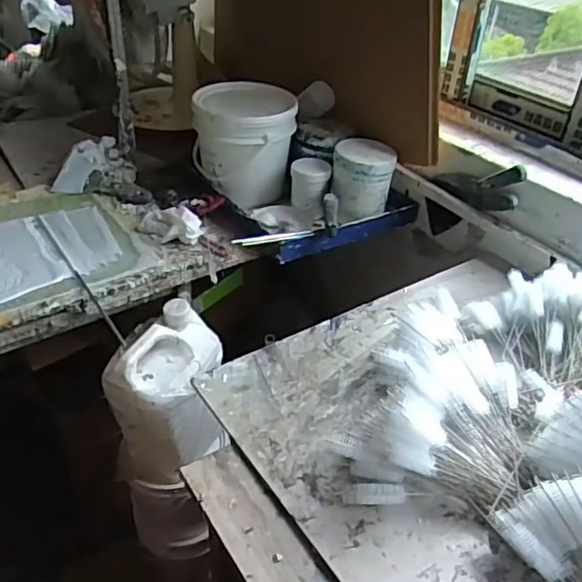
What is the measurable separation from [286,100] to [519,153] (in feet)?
1.351

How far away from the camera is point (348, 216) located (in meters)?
1.058

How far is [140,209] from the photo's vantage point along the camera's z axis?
1.058m

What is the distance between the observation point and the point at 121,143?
1.148 meters

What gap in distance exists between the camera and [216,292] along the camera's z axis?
1.155 metres

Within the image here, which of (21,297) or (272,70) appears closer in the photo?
(21,297)

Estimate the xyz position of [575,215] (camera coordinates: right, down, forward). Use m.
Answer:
(0.415, -0.111, 0.840)

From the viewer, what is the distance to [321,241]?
3.214 feet

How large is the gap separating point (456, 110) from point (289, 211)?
34.5 cm

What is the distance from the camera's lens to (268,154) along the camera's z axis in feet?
3.431

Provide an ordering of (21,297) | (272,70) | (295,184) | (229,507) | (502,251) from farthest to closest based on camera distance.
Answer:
(272,70) → (295,184) → (502,251) → (21,297) → (229,507)

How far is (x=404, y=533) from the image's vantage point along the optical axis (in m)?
0.583

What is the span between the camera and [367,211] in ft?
3.468

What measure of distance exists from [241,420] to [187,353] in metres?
0.263

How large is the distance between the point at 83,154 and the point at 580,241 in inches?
34.98

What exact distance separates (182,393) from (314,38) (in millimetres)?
715

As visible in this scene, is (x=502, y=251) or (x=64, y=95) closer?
(x=502, y=251)

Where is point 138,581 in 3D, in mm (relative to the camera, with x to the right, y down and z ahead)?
(-298, 569, 1127)

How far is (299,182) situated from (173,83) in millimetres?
475

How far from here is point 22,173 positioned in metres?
1.154

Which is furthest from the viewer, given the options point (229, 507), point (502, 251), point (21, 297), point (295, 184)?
point (295, 184)

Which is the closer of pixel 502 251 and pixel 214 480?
pixel 214 480

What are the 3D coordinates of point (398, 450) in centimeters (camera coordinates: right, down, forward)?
(10.4, 15.4, 55.7)
